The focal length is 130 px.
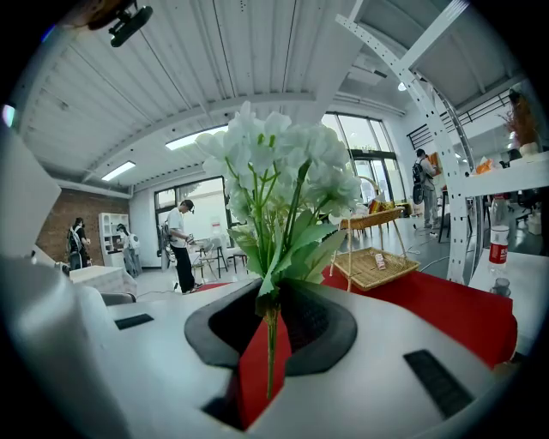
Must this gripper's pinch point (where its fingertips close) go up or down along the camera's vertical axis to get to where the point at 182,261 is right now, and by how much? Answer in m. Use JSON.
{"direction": "down", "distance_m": 0.703}

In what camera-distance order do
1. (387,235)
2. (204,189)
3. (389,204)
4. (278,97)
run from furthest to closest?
(204,189) > (387,235) > (278,97) > (389,204)

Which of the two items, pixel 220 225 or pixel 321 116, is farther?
pixel 220 225

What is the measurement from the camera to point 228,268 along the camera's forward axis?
2.863 m

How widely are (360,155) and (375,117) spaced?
2.544m

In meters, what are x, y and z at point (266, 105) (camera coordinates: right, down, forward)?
(-0.130, -1.672, 1.575)

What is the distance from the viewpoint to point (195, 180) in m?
3.478

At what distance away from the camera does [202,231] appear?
3440 millimetres

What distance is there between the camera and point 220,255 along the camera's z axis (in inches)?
103.94

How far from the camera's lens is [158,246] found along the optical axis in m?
3.323

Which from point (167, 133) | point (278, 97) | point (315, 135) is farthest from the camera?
point (167, 133)

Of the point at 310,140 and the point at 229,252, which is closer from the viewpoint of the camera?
the point at 310,140

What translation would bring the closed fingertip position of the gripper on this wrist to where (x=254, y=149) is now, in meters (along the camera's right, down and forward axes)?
(-0.008, -0.100, -0.022)

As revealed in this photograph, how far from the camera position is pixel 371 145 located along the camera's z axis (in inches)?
155.10

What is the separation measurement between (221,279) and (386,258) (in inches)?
105.12

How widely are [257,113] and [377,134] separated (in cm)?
521.1

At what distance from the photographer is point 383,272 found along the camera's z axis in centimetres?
33.1

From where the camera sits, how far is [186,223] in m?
3.442

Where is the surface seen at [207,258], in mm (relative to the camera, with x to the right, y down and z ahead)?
(-1452, 891, 2517)

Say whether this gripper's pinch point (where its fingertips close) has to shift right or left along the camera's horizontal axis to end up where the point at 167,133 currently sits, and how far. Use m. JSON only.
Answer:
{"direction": "left", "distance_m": 2.019}

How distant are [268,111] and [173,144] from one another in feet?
5.747

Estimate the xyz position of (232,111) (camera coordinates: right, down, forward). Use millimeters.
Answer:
(-630, -1586, 1567)

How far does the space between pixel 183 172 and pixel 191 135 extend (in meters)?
2.124

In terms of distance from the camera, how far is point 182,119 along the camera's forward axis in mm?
1427

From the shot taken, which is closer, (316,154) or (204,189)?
(316,154)

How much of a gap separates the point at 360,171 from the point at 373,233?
2.302 m

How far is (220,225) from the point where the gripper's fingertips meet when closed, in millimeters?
3396
